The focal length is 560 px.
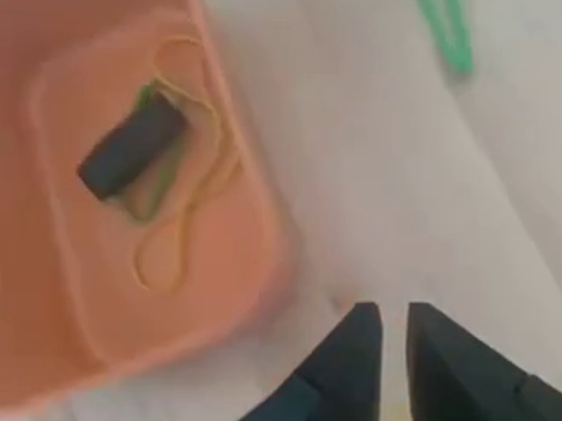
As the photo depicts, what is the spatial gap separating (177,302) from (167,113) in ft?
0.304

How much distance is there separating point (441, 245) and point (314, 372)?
0.188 meters

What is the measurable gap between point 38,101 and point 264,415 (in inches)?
11.84

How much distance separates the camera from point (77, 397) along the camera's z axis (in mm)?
283

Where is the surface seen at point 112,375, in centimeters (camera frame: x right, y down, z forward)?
(-6.2, 6.2, 21.1)

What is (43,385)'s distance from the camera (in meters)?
0.242

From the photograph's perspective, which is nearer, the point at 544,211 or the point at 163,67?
the point at 544,211

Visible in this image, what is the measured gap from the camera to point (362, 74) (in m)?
0.281

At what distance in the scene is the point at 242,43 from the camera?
0.305 m

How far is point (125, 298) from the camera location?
283 millimetres

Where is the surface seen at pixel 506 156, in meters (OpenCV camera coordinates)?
(0.105, -0.025, 0.250)

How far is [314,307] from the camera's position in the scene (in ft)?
0.852

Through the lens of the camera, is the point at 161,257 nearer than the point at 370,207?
No

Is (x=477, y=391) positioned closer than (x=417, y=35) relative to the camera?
Yes

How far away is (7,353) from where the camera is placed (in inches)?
9.76

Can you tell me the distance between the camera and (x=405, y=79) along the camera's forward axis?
0.899ft

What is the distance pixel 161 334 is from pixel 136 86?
134mm

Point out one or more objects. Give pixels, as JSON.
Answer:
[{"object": "thin yellow rubber band", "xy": [196, 195]}]
